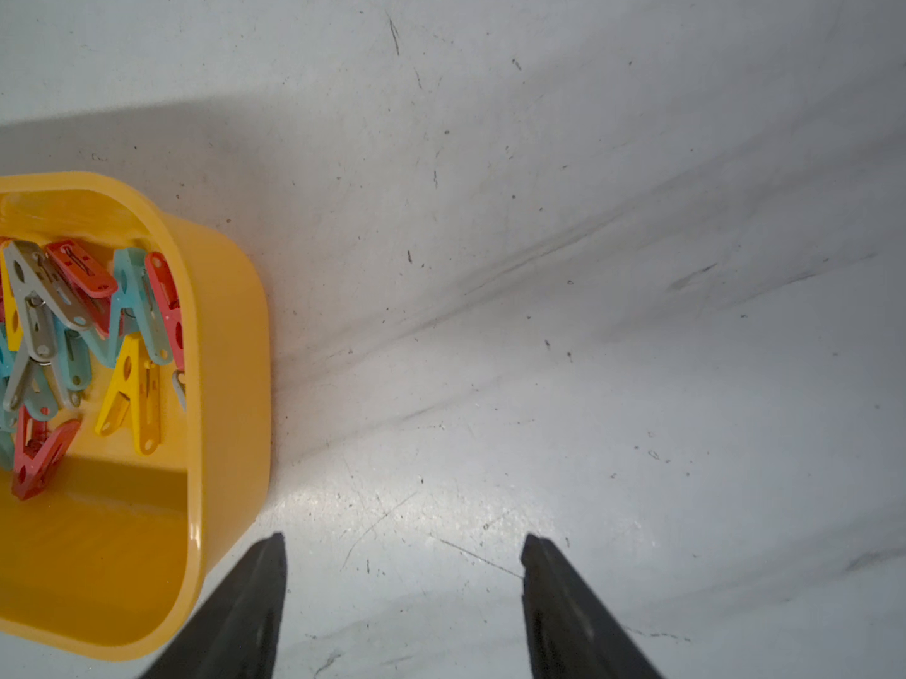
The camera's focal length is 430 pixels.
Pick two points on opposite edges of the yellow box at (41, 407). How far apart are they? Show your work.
Physical size ~ 16.6 cm
Edge pixels: (41, 174), (41, 641)
Size in pixels = 641 - 174 = 467 px
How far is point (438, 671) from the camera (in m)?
0.19
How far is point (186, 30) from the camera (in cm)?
20.4
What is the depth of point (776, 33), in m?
0.14
